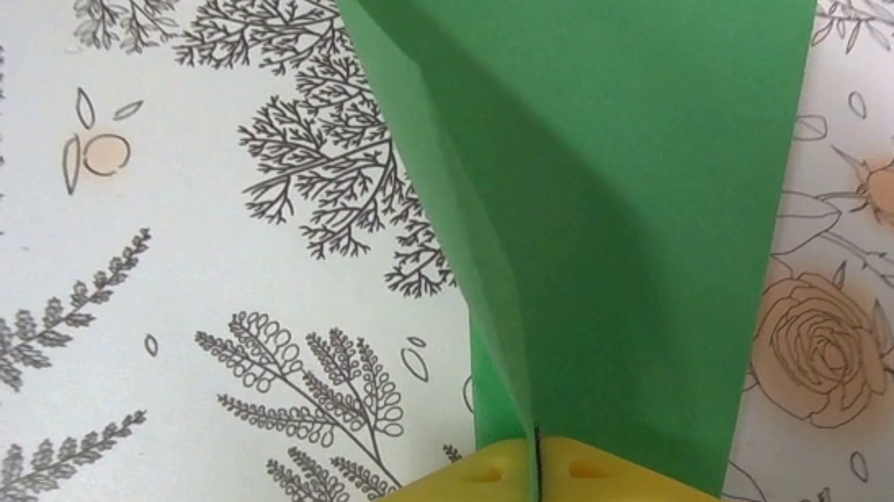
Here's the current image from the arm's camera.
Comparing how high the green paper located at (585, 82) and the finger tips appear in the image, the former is higher.
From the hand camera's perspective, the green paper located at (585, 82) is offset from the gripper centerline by 4.6 cm up.
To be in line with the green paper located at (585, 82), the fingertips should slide 1.0 cm to the right.
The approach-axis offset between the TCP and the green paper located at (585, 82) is 5.0 cm.
